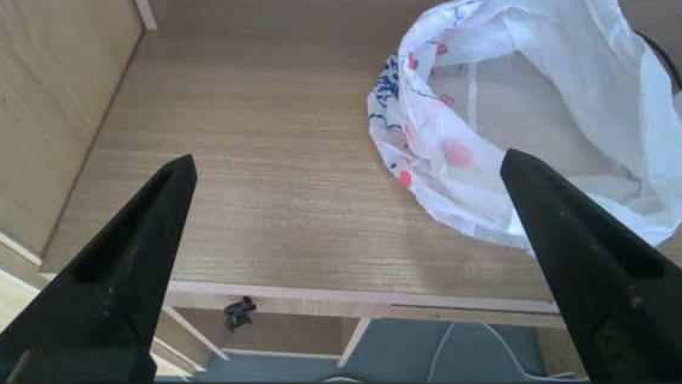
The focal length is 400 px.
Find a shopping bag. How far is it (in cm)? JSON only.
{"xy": [526, 102], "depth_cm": 42.9}
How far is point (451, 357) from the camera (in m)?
0.902
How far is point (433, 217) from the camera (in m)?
0.349
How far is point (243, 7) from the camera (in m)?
0.511
